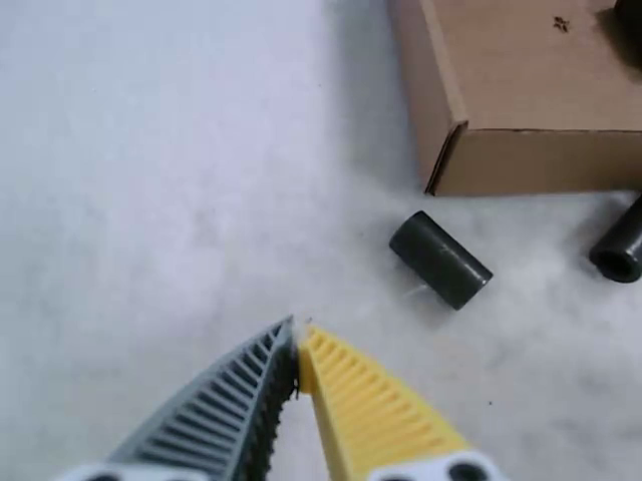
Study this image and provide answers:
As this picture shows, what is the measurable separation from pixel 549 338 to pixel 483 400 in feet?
0.112

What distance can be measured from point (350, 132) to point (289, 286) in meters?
0.078

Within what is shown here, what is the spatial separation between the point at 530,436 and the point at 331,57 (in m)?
0.185

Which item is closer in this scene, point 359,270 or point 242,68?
point 359,270

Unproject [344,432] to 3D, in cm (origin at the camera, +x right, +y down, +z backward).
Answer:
(0.4, 3.8, -8.9)

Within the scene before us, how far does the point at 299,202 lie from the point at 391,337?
0.221 feet

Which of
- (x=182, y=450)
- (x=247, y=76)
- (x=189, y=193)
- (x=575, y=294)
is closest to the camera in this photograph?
(x=182, y=450)

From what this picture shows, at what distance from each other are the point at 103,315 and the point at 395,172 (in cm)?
13.1

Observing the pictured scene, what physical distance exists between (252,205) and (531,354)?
122 mm

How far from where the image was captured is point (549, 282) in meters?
0.173

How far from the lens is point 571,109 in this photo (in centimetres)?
20.0

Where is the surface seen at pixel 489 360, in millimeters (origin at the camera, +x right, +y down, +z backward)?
(59, 43, -162)

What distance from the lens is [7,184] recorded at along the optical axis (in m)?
0.201

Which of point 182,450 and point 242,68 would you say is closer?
point 182,450

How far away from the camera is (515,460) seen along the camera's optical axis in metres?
0.148

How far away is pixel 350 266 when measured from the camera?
0.586 ft

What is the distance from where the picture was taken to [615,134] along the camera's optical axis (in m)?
0.154

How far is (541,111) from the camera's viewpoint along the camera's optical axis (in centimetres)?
20.0

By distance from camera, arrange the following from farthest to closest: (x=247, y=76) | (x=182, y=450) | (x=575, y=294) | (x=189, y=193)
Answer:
(x=247, y=76) → (x=189, y=193) → (x=575, y=294) → (x=182, y=450)

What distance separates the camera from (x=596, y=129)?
0.496 ft

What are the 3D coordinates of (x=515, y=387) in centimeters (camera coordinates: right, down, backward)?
(6.7, 5.1, -15.7)

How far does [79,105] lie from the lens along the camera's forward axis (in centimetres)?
21.8

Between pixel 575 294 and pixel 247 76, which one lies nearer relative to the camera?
pixel 575 294
